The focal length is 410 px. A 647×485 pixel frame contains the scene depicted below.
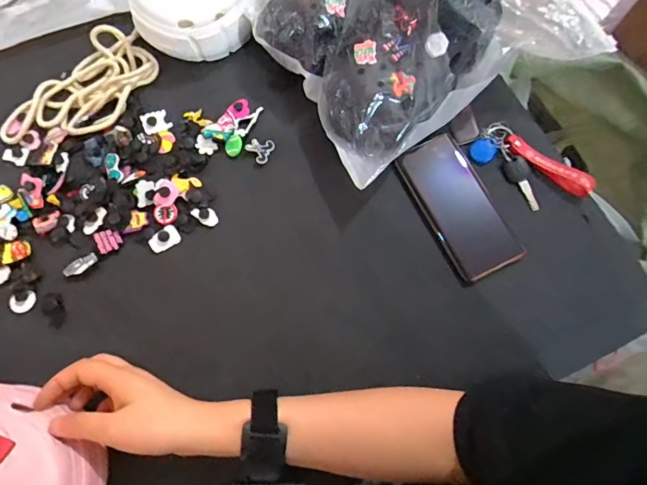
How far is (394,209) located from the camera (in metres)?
0.459

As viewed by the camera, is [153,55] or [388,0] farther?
[153,55]

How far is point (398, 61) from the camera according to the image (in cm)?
41.7

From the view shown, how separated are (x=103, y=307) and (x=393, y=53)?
38.9 cm

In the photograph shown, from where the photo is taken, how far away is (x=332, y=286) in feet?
1.436

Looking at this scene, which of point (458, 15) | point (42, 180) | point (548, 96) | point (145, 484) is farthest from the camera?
point (548, 96)

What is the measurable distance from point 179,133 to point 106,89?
104 mm

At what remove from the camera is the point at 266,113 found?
0.485 m

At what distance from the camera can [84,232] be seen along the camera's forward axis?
17.22 inches

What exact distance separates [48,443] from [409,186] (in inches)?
15.80

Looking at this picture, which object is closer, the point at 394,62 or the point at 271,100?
the point at 394,62

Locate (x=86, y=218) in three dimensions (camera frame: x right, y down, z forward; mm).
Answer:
(-252, -26, 440)

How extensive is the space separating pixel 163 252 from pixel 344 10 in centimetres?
31.4

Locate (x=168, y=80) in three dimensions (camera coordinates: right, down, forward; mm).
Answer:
(-189, -197, 503)

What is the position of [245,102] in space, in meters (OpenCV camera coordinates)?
(-0.092, -0.164, 0.484)

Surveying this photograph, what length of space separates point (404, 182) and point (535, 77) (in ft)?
1.667

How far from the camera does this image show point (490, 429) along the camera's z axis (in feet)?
1.111

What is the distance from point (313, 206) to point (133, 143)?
8.54 inches

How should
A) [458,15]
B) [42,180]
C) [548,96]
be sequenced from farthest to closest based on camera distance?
[548,96] > [42,180] > [458,15]

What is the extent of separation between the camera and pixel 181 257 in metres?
0.438

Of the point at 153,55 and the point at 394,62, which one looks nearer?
the point at 394,62

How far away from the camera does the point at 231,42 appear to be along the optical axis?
49.7cm

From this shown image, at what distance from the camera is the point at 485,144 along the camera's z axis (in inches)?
18.57
